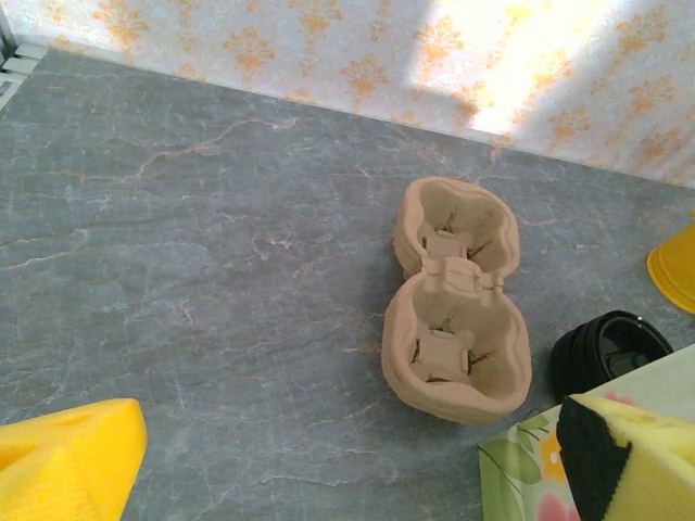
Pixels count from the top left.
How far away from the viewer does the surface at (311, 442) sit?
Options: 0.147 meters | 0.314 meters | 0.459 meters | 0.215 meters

0.314 meters

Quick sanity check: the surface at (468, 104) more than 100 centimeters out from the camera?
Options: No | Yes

No

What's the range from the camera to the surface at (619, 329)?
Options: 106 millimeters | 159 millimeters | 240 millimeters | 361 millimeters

361 millimeters

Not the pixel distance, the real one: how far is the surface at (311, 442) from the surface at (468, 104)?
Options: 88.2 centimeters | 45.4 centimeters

45.4 centimeters

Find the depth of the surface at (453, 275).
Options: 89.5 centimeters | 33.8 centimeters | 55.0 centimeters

33.8 centimeters

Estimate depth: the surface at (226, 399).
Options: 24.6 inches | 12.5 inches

12.5 inches

